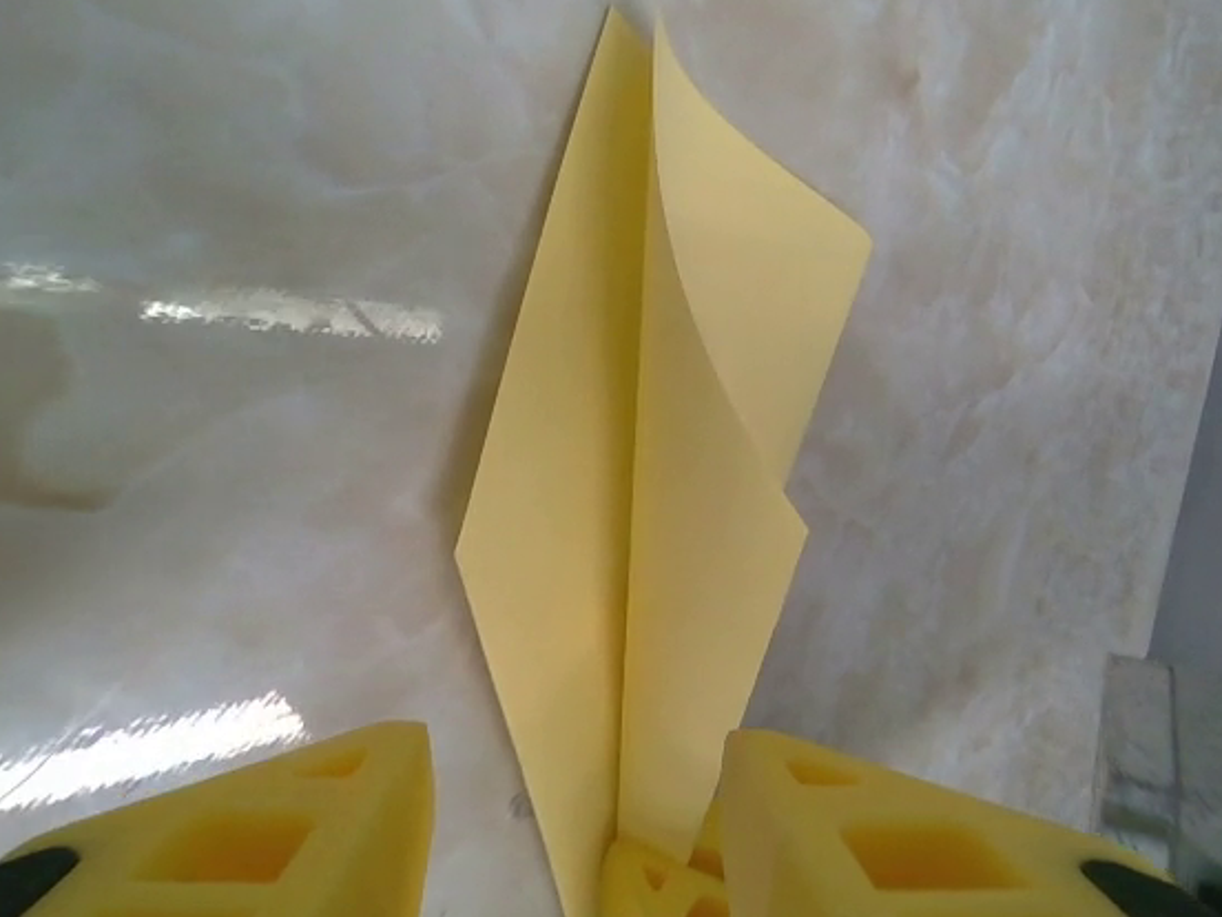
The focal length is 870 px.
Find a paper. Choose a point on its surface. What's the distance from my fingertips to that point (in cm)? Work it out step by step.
Where the fingertips would meet: pixel (579, 768), depth ≈ 9.4 cm
Paper: pixel (634, 532), depth ≈ 17.3 cm
Forward = object depth − fingertip depth = 17.3 − 9.4 = 7.9 cm
Right of the fingertips ≈ 1.1 cm
Down from the fingertips ≈ -1.8 cm
Total distance = √(forward² + right² + down²) = √(7.9² + 1.1² + (-1.8)²) = 8.2 cm
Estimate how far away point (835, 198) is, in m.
0.204
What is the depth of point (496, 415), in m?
0.149
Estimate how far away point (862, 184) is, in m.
0.210
